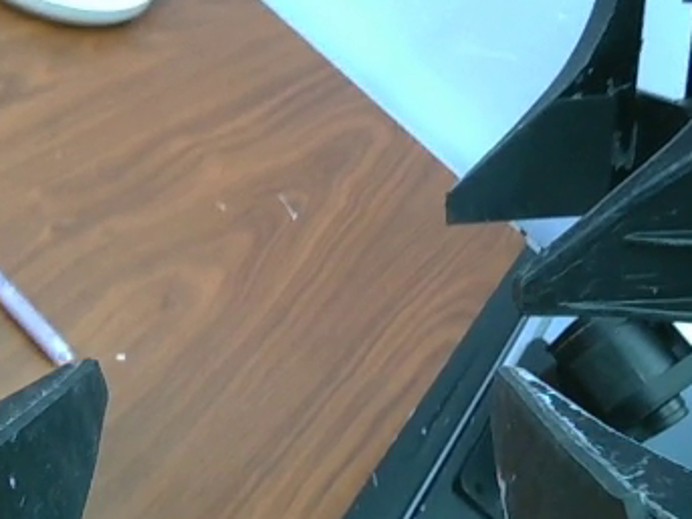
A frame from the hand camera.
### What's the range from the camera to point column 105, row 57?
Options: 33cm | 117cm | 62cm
62cm

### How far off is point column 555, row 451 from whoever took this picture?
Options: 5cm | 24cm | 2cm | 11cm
11cm

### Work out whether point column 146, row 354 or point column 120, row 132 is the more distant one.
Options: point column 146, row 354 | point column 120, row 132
point column 120, row 132

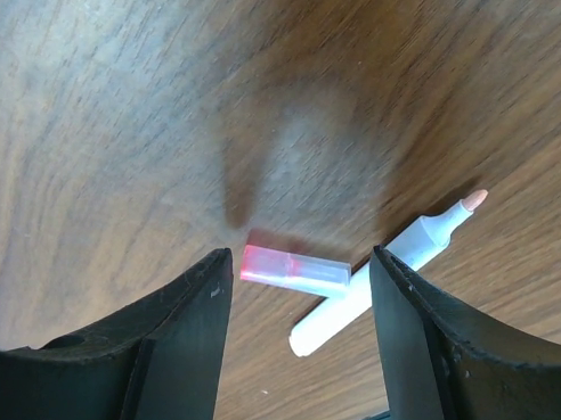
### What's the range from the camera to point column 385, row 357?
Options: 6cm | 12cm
12cm

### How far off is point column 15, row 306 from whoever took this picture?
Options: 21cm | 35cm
21cm

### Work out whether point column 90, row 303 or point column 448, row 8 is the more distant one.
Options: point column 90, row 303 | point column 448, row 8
point column 90, row 303

